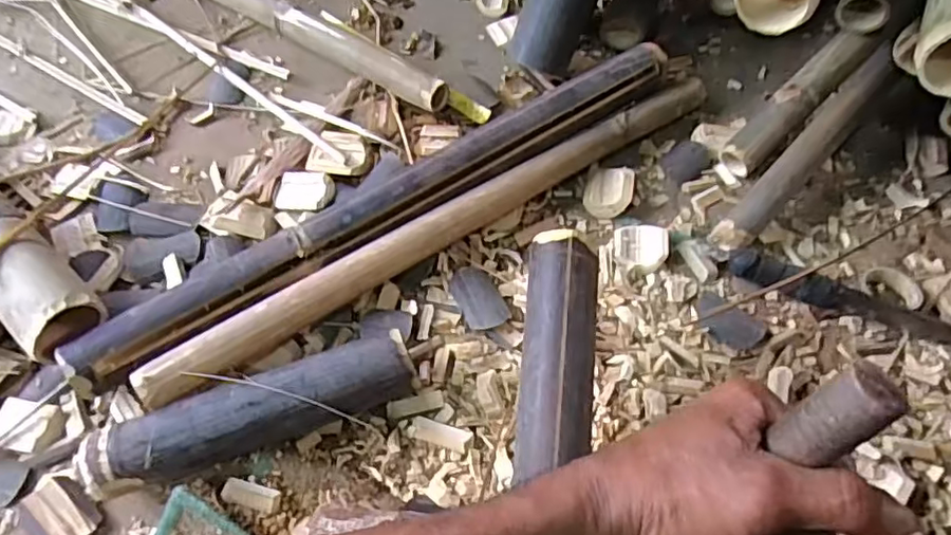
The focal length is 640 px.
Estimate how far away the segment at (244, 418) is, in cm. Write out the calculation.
Edges: (77, 474), (410, 360)
True size ≈ 29.5 cm
Size in pixels = √((410 − 77)² + (474 − 360)²) = 352 px
Depth = focal length × true size ÷ size in pixels = 640 × 29.5 ÷ 352 = 53.6 cm
